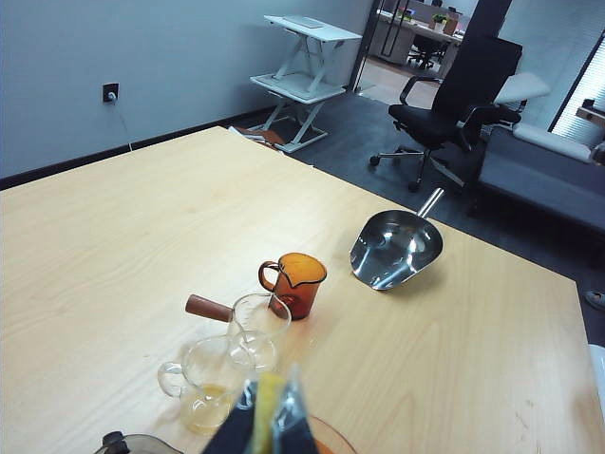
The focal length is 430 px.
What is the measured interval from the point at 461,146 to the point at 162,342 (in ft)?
9.516

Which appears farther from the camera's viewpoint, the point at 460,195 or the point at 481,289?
the point at 460,195

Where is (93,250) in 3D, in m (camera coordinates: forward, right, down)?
(0.536, -0.256, 0.029)

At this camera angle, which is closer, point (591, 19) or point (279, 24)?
point (279, 24)

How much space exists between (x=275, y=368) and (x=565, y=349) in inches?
16.83

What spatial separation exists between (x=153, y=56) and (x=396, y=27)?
3975 millimetres

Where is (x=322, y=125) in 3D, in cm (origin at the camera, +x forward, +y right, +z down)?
(384.4, 17.8, -90.3)

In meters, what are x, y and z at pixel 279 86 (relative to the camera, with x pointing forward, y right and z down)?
(3.026, -0.159, -0.981)

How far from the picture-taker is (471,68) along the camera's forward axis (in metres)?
3.116

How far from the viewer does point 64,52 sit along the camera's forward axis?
6.091 ft

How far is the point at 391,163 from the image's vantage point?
3441 millimetres

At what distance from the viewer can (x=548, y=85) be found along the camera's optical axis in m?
4.323

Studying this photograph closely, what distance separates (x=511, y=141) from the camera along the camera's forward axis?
386.5 cm

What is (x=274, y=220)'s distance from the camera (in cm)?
70.3

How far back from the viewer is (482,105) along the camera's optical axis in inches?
113.17

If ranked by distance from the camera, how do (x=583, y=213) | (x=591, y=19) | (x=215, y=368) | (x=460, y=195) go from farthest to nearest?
1. (x=591, y=19)
2. (x=460, y=195)
3. (x=583, y=213)
4. (x=215, y=368)

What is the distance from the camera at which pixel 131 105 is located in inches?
90.97

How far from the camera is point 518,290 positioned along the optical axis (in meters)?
0.710

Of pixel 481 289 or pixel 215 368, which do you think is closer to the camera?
pixel 215 368

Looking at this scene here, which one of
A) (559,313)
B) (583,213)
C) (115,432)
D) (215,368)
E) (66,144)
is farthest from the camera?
(583,213)

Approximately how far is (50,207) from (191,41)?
2.183m

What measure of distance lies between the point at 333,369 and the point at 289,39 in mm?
3340

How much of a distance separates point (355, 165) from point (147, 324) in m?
2.874
